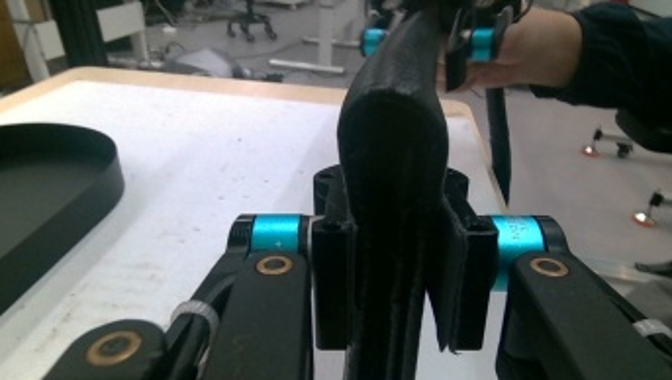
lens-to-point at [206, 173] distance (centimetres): 37
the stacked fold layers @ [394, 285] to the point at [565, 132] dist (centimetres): 233
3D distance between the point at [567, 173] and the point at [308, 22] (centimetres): 302
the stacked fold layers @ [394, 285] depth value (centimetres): 8
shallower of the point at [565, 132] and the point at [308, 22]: point at [565, 132]
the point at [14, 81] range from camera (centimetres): 223
